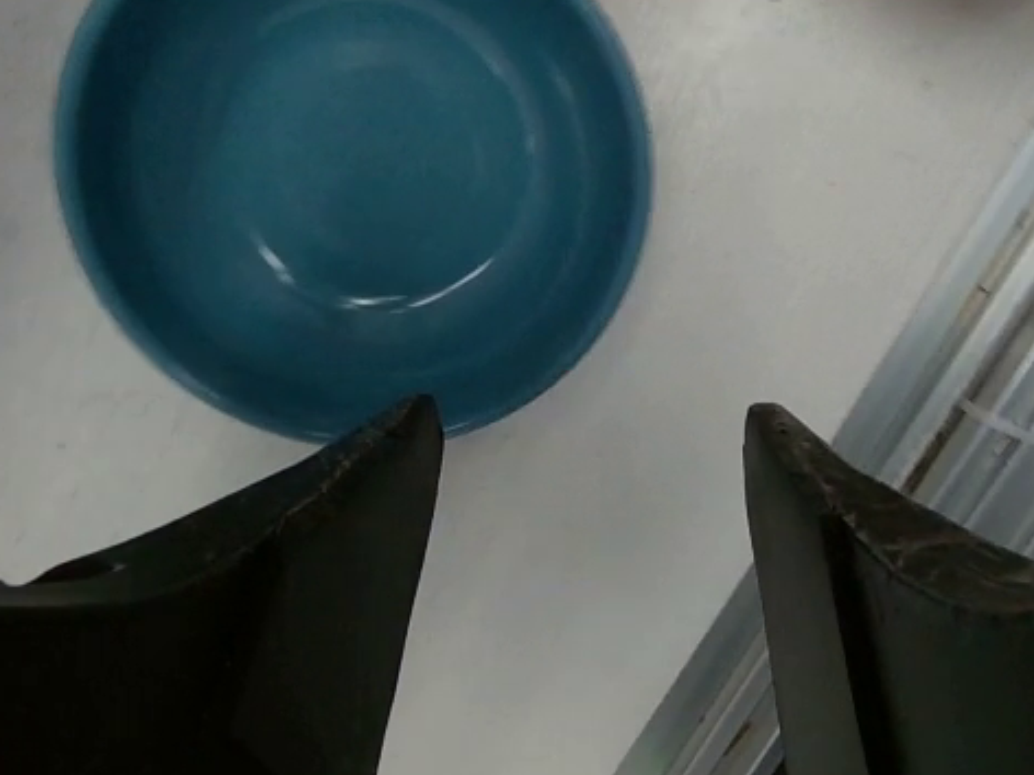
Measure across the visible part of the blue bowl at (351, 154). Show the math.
Real size ~ 11.5 cm
Edges: (56, 165), (649, 144)
Apparent size = sqrt((649 - 56)**2 + (165 - 144)**2) = 593 px
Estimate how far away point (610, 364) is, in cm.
24.5
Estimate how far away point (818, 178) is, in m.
0.239
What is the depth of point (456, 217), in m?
0.217
